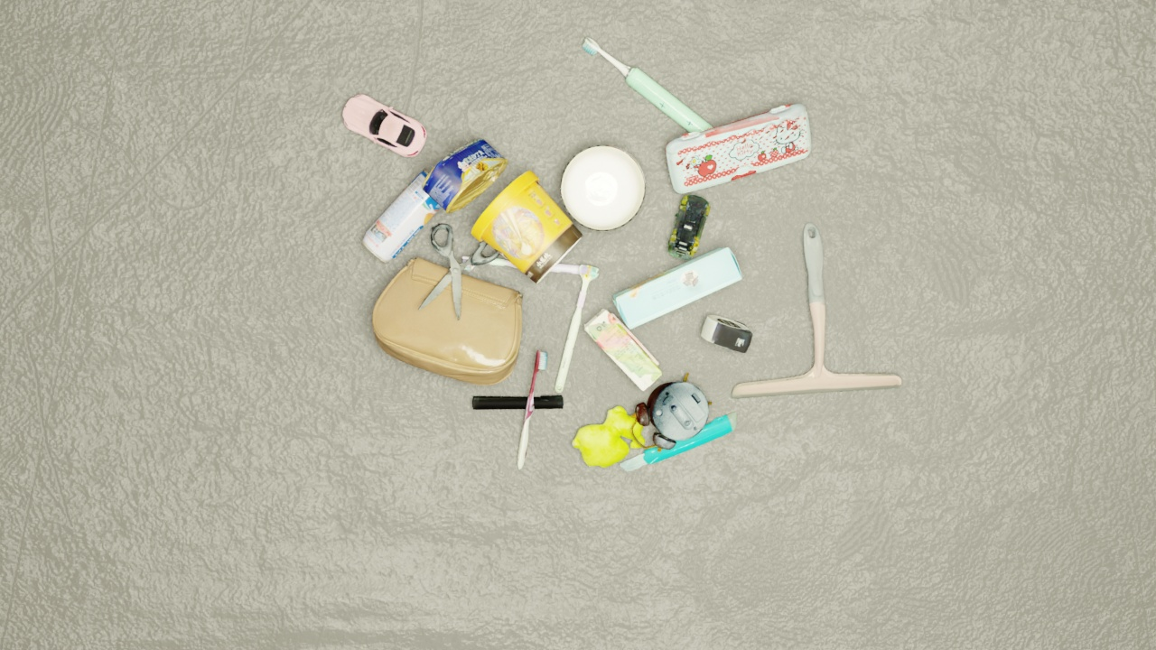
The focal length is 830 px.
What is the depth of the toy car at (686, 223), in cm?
116.9
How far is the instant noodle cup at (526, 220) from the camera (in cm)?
112.6
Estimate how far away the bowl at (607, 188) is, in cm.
114.9
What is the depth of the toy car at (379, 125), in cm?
115.4
